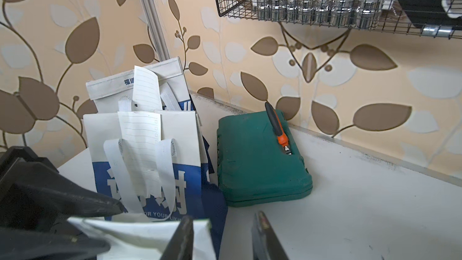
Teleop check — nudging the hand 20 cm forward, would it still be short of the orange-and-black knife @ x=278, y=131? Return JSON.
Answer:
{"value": true}
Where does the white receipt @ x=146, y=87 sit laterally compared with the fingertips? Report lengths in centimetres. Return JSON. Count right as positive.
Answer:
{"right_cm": -15.0}
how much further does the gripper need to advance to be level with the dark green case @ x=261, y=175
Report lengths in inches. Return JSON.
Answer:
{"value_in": 10.9}
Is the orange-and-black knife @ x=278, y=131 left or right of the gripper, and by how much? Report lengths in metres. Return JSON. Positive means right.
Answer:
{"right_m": 0.141}
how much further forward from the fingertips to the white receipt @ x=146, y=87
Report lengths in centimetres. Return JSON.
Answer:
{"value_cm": 33.3}
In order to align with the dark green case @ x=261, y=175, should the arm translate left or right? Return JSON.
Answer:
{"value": "right"}
